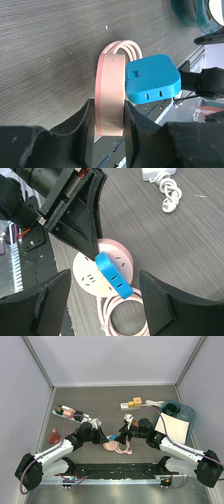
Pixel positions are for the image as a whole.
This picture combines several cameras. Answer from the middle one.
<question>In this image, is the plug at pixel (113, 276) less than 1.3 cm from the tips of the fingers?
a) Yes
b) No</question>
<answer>b) No</answer>
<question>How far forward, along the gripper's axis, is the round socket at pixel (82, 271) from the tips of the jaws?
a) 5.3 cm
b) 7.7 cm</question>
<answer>a) 5.3 cm</answer>
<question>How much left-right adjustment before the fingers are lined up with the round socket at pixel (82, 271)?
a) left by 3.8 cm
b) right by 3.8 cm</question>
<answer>a) left by 3.8 cm</answer>
